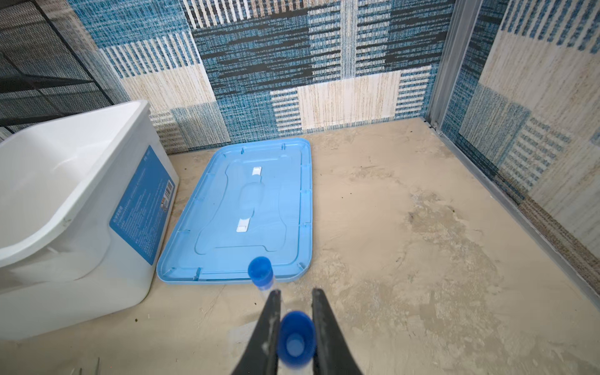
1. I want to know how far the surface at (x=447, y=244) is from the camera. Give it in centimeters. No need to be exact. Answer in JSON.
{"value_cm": 31}
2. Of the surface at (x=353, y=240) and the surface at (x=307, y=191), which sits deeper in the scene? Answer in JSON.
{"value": "surface at (x=307, y=191)"}
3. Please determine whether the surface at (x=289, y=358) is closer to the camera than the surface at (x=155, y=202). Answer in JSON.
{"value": true}
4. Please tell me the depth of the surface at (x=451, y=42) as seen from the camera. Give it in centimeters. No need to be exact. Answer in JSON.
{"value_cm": 46}
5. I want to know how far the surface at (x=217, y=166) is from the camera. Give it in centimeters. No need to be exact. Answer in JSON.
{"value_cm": 51}
